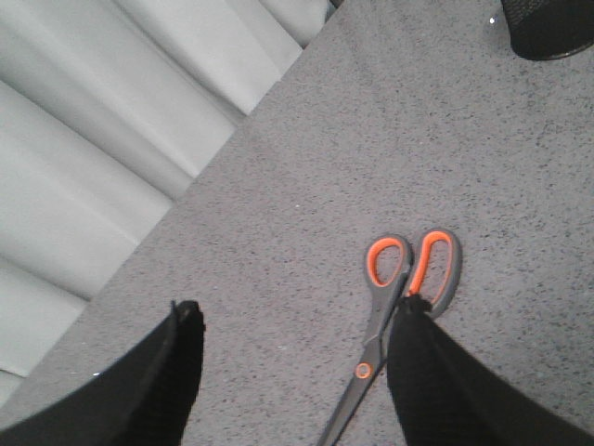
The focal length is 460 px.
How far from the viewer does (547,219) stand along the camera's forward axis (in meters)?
0.317

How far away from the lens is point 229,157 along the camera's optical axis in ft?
1.913

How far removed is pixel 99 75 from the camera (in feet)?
1.580

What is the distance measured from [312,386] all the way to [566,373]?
16.6 centimetres

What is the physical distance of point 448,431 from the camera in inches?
3.03

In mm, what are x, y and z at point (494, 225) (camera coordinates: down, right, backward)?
(15, 143, -336)

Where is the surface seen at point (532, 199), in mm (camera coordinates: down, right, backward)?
(-4, 169, -332)

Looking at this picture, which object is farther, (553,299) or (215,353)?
(215,353)

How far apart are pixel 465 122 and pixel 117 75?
36.0 cm

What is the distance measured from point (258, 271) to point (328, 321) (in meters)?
0.100

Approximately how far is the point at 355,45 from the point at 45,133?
370 millimetres

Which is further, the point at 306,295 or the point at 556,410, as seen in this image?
the point at 306,295

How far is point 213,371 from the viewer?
1.297 feet

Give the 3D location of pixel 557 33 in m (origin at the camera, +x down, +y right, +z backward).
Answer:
(-0.143, 0.217, -0.386)

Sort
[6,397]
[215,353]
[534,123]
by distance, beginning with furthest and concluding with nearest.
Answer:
[6,397]
[215,353]
[534,123]

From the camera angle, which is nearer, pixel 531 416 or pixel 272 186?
pixel 531 416

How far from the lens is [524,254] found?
12.26 inches

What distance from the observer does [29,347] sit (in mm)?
515

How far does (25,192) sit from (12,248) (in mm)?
69

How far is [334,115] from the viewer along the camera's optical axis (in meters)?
0.518

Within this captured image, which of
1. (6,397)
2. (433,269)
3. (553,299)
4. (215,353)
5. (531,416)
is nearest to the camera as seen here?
(531,416)

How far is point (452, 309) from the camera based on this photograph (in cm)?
31.6

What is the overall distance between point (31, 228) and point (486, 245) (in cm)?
44.9
